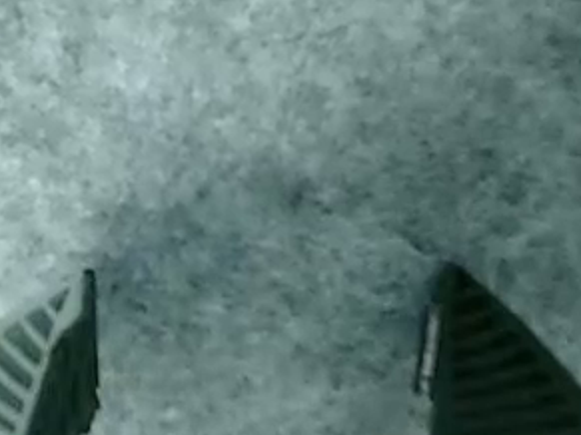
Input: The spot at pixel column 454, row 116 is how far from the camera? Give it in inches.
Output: 4.7 inches or so.
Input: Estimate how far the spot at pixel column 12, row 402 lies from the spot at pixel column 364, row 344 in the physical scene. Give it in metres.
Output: Estimated: 0.052 metres.
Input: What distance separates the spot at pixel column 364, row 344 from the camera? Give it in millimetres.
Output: Roughly 129 millimetres.
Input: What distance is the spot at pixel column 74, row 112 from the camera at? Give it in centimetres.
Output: Close to 11.4 centimetres.
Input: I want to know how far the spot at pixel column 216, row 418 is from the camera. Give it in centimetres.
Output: Its depth is about 13.1 centimetres.
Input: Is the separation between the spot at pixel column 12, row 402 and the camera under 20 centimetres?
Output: Yes.
